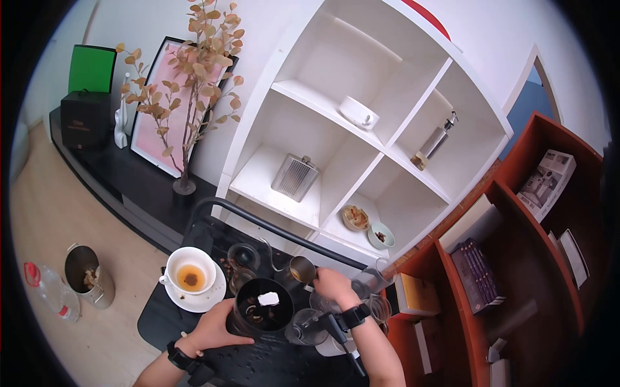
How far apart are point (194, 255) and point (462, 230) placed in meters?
0.796

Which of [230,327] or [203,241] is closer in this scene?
[230,327]

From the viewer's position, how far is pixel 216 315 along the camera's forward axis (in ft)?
0.927

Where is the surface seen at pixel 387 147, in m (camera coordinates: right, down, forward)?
(0.201, -0.126, 0.514)

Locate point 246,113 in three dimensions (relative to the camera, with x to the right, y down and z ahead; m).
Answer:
(-0.180, -0.212, 0.480)

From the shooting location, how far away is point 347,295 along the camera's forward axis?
0.327 meters

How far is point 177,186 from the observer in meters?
0.782

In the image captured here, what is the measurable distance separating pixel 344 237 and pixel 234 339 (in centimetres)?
55.5

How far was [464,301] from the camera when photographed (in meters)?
0.407

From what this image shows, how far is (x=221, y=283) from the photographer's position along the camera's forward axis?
1.255ft

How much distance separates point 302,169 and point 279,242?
509 millimetres

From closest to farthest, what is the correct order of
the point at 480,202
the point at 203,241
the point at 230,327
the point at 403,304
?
1. the point at 230,327
2. the point at 203,241
3. the point at 480,202
4. the point at 403,304

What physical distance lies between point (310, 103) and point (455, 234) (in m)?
0.643

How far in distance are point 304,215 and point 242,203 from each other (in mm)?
529

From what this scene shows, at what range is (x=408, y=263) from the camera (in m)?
0.737

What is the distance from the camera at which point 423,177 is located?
57.0cm

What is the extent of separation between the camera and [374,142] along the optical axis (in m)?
0.510

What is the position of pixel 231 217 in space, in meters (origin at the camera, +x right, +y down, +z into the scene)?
(-0.418, 0.126, 0.944)

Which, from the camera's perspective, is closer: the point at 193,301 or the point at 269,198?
the point at 193,301

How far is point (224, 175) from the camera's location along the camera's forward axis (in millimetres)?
594

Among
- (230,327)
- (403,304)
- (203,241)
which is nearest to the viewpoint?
(230,327)

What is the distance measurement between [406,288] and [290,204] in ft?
1.905
